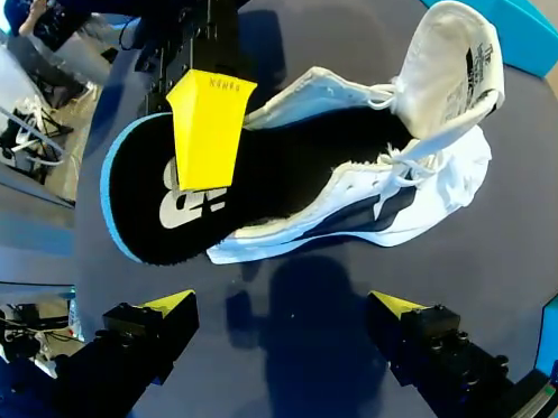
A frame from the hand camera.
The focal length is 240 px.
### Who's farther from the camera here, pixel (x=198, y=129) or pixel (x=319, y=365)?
pixel (x=319, y=365)

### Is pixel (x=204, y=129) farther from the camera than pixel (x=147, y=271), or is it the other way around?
pixel (x=147, y=271)

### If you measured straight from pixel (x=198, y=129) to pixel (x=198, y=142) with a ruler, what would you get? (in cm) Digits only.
0.5

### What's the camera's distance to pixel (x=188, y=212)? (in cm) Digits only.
8.8

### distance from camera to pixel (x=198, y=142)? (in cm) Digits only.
7.3

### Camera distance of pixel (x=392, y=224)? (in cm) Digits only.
15.6

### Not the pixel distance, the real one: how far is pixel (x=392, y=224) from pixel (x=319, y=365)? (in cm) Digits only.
14.2

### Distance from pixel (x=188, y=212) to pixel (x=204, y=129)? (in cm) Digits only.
3.3

